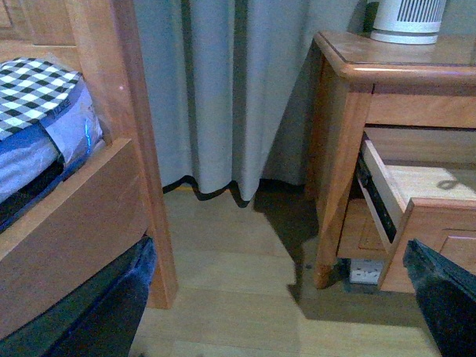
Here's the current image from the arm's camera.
Operator: Sideways distance, fingertips to the drawer @ column 431, row 182? Give it in m. Use signs: + is left.
Robot: -0.260
Operator: Would the hand remain short of the drawer @ column 431, row 182 following a 0.5 m forward move along its axis?
Robot: No.
